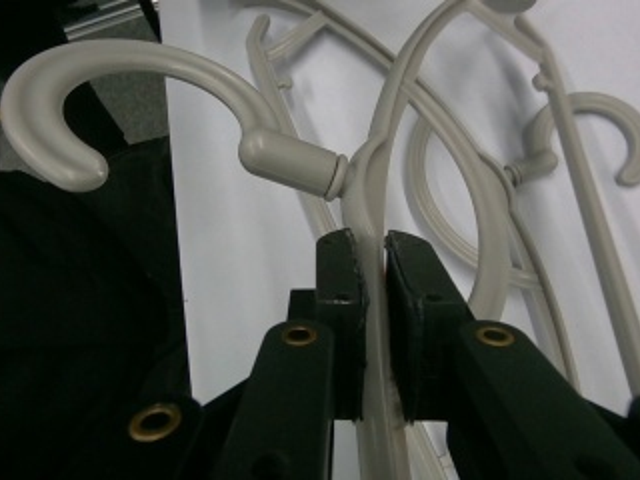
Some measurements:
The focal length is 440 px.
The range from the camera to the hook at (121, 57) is 4.1 inches.
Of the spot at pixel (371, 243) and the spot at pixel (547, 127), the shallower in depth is the spot at pixel (371, 243).
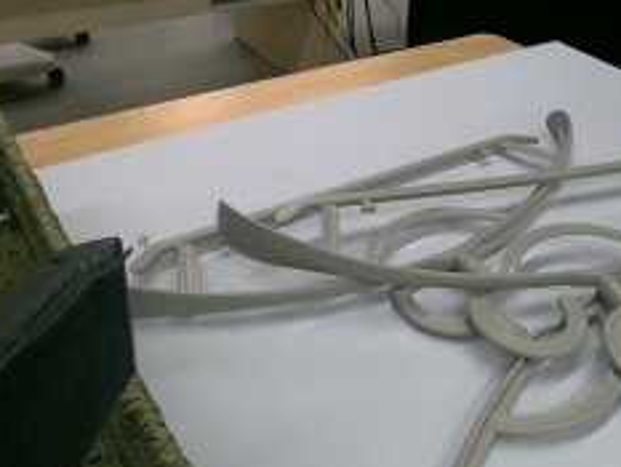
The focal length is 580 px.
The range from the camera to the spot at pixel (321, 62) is 68.8 inches.
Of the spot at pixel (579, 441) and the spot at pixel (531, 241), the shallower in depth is the spot at pixel (579, 441).
